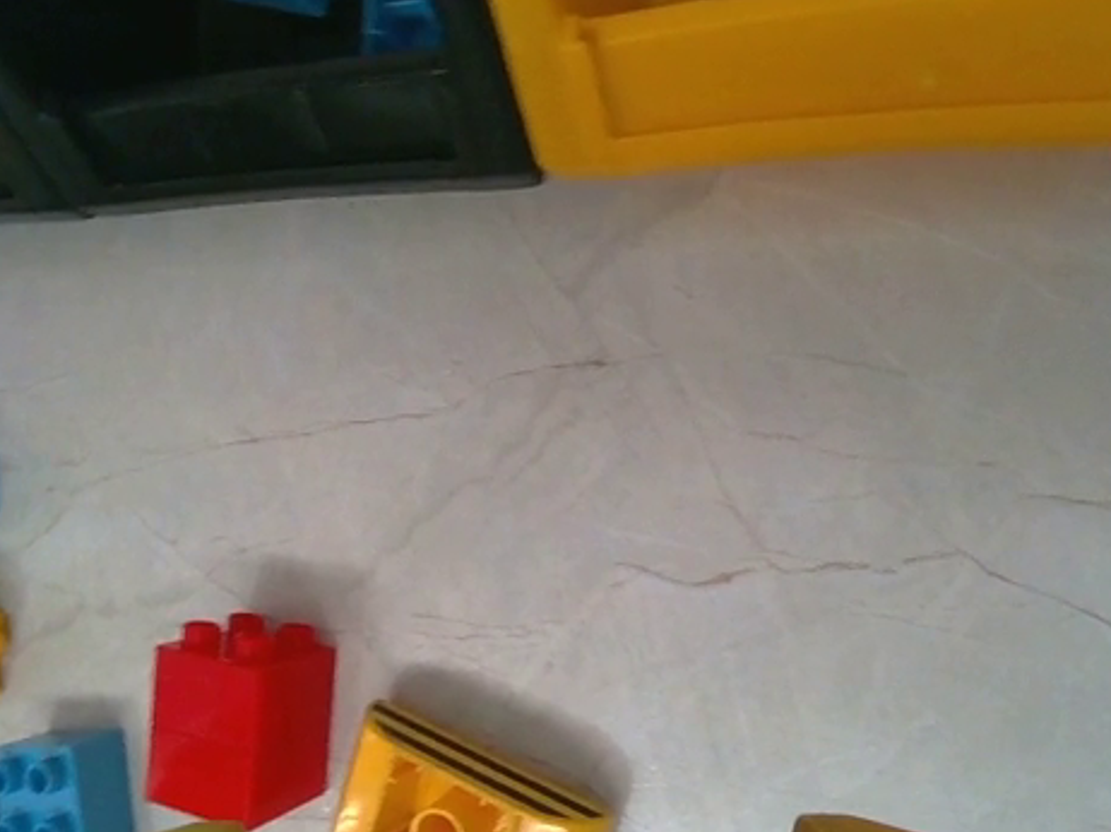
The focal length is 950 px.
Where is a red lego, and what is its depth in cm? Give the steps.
Location: (241, 717)
Edges: (149, 714), (329, 726)
Apparent size = sqrt((329 - 149)**2 + (726 - 714)**2) = 180 px
Physical size ~ 4.3 cm
Depth = focal length * physical size / apparent size = 950 * 4.3 / 180 = 22.7 cm
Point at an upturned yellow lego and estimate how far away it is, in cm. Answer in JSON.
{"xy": [465, 825], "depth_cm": 20.3}
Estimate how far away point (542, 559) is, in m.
0.216
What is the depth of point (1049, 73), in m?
0.141
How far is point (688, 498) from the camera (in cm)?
20.2
